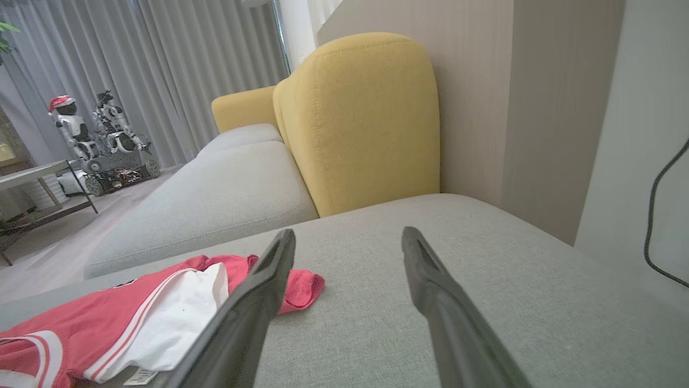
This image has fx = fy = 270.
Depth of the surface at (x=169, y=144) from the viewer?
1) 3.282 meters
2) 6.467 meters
1)
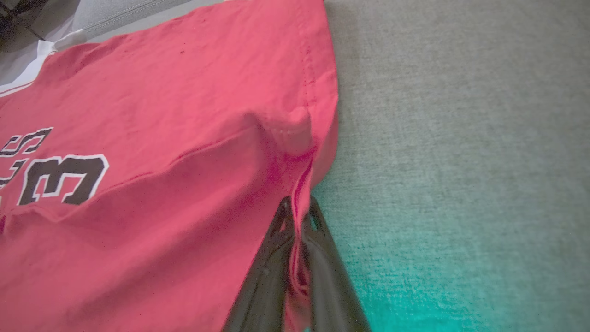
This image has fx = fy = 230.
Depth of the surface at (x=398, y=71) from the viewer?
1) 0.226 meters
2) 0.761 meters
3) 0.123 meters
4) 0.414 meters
3)
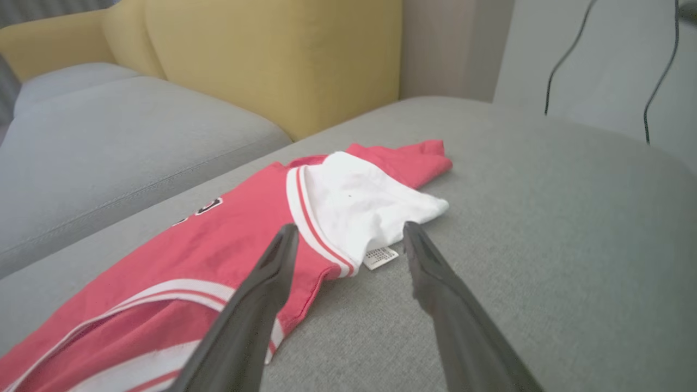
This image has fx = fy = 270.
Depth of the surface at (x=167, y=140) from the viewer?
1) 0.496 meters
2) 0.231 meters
1)
